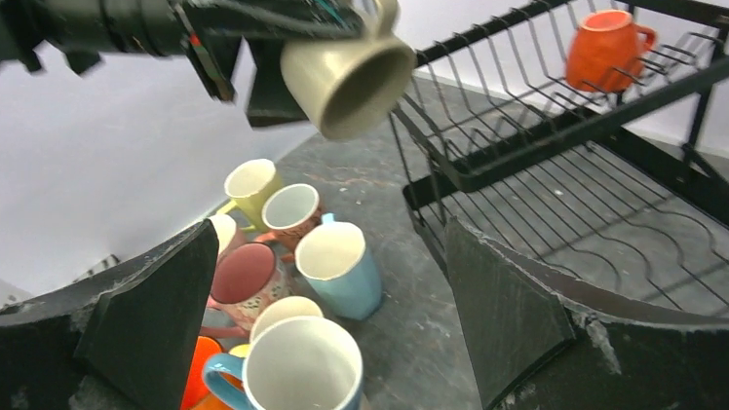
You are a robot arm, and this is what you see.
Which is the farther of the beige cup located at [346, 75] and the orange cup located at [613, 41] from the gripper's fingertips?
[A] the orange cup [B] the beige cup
A

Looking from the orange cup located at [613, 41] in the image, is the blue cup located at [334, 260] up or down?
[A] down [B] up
A

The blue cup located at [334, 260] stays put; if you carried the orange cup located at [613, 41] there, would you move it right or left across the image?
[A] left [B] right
A

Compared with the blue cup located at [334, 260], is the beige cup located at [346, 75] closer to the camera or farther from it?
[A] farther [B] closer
B

